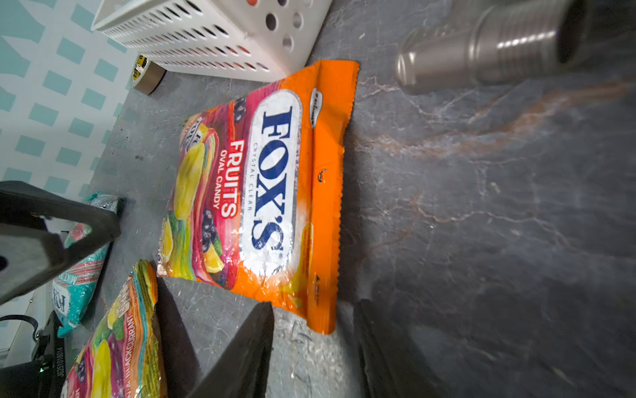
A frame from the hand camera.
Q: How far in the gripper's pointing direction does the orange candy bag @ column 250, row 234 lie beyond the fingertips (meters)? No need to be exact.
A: Around 0.04 meters
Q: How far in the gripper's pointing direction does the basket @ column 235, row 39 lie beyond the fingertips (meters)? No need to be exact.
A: Around 0.10 meters
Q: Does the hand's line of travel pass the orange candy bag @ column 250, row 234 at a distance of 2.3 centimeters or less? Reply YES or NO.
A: NO
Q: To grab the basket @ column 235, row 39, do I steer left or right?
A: Left
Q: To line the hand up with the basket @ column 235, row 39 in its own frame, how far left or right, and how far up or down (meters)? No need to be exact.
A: Left: 0.05 meters / up: 0.11 meters
